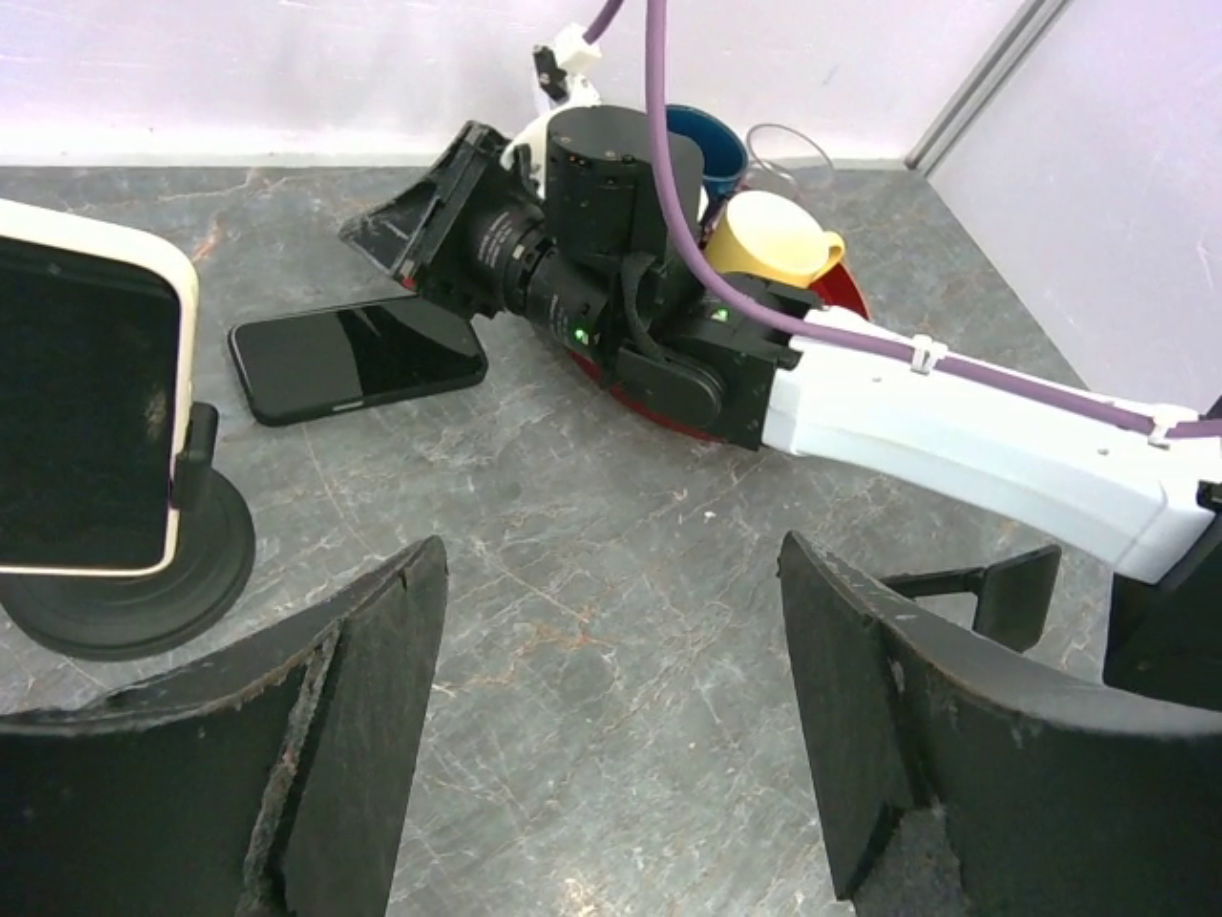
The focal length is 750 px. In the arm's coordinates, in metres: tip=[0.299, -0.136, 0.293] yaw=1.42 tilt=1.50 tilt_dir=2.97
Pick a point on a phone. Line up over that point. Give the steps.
Phone: pixel (316, 363)
Going straight down, the gripper lands at: (445, 812)
Error right in the picture ~ -0.115 m
Error up in the picture ~ 0.246 m
Picture right, in the arm's axes = (cos(yaw), sin(yaw)) = (cos(1.42), sin(1.42)) = (0.150, 0.989)
Picture up, in the arm's axes = (-sin(yaw), cos(yaw)) = (-0.989, 0.150)
Move = error right * picture right + error up * picture up = -0.115 * (0.150, 0.989) + 0.246 * (-0.989, 0.150) = (-0.261, -0.077) m
New position = tip + move = (0.299, -0.136) + (-0.261, -0.077) = (0.038, -0.213) m
Length of the move = sqrt((-0.261)**2 + (-0.077)**2) = 0.272 m
Lined up to begin with (within 0.02 m)? 0.272 >= 0.02, so no
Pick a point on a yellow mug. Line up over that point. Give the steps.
Yellow mug: pixel (766, 237)
Going straight down, the gripper lands at: (445, 812)
Error right in the picture ~ 0.162 m
Error up in the picture ~ 0.361 m
Picture right, in the arm's axes = (cos(yaw), sin(yaw)) = (cos(1.42), sin(1.42)) = (0.150, 0.989)
Picture up, in the arm's axes = (-sin(yaw), cos(yaw)) = (-0.989, 0.150)
Move = error right * picture right + error up * picture up = 0.162 * (0.150, 0.989) + 0.361 * (-0.989, 0.150) = (-0.333, 0.214) m
New position = tip + move = (0.299, -0.136) + (-0.333, 0.214) = (-0.034, 0.078) m
Length of the move = sqrt((-0.333)**2 + 0.214**2) = 0.396 m
Lined up to begin with (within 0.02 m)? 0.396 >= 0.02, so no
